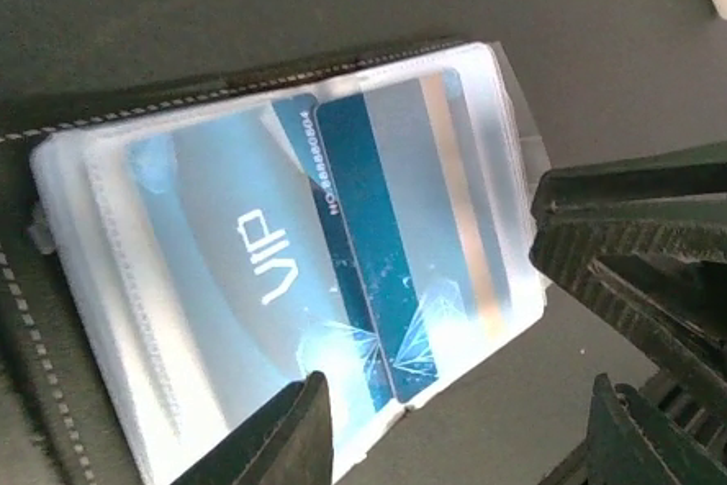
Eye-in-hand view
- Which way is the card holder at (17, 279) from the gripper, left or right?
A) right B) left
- B
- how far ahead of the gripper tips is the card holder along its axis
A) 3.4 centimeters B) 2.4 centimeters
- B
